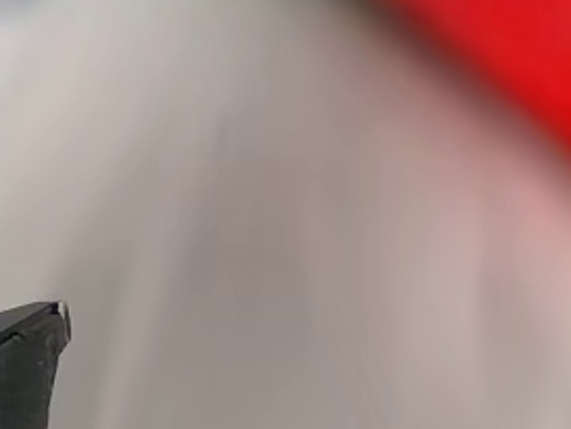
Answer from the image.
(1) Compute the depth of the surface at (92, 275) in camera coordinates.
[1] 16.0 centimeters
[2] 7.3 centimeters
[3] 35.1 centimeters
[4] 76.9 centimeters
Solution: [1] 16.0 centimeters
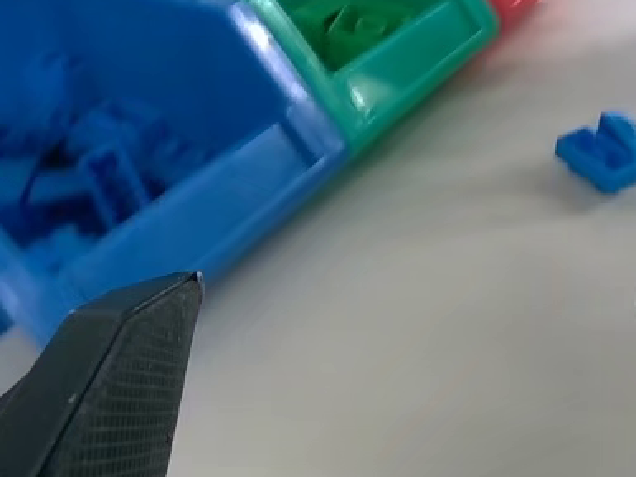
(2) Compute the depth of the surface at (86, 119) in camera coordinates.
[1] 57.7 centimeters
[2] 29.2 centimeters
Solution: [2] 29.2 centimeters
